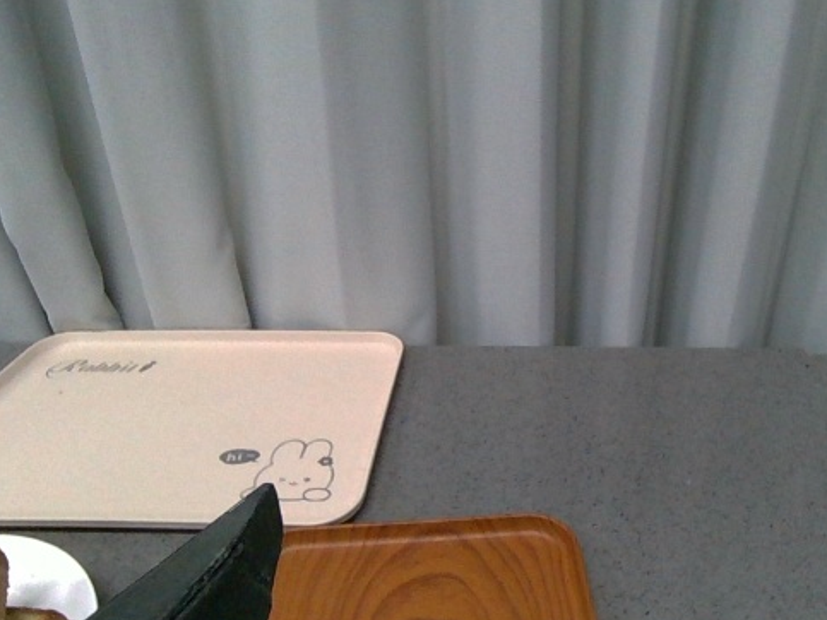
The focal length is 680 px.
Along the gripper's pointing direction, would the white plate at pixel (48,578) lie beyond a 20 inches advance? No.
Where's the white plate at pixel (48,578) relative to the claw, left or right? left
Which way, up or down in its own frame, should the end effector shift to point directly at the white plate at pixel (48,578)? Down.
